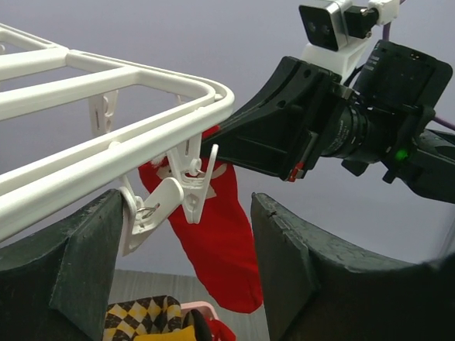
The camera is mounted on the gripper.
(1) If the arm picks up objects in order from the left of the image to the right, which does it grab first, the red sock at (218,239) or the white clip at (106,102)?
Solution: the white clip
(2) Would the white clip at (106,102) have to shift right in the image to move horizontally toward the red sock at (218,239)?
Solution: yes
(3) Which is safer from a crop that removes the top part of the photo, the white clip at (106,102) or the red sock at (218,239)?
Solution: the red sock
